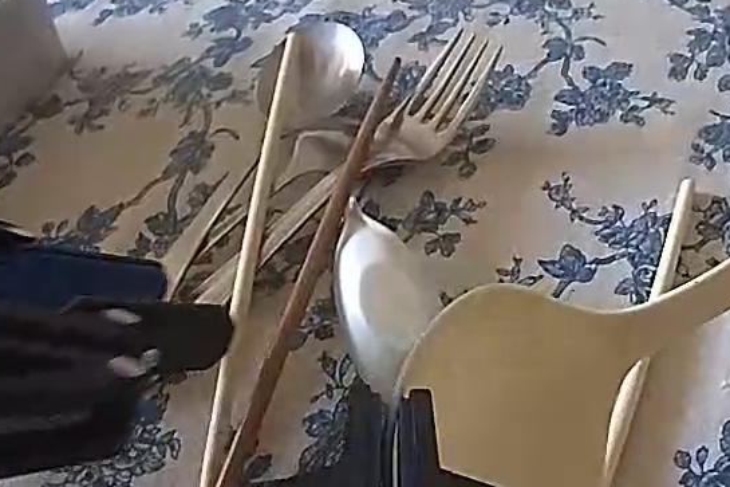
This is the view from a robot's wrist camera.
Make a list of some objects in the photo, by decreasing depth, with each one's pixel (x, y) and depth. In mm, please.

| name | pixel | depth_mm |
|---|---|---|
| metal fork | [426, 122] | 315 |
| metal spoon | [328, 65] | 315 |
| metal spoon | [386, 297] | 240 |

